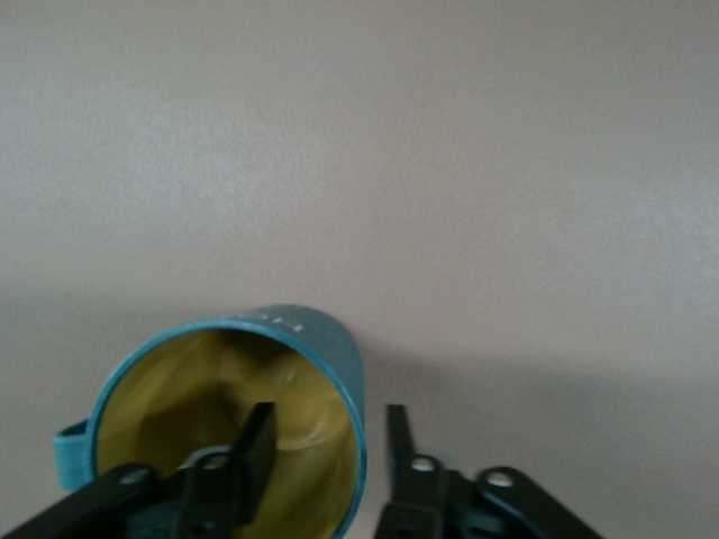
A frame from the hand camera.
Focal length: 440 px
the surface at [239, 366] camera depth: 21 centimetres
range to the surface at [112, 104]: 23 centimetres
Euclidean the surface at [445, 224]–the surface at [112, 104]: 19 centimetres
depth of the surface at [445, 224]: 22 centimetres
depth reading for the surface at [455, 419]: 22 centimetres
